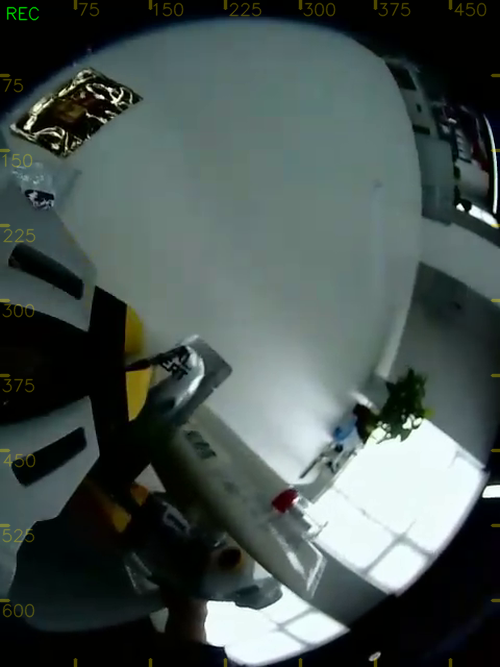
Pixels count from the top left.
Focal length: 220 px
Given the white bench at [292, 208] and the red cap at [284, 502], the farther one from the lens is the white bench.
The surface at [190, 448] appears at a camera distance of 14 cm.
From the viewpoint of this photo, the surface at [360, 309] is 40 cm away.
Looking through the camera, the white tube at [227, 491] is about 12 cm away.
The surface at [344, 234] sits 25 cm from the camera.
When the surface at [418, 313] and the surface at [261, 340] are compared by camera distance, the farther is the surface at [418, 313].
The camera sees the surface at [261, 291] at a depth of 20 cm.
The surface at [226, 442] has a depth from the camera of 17 cm.
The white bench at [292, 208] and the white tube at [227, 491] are 23 cm apart.
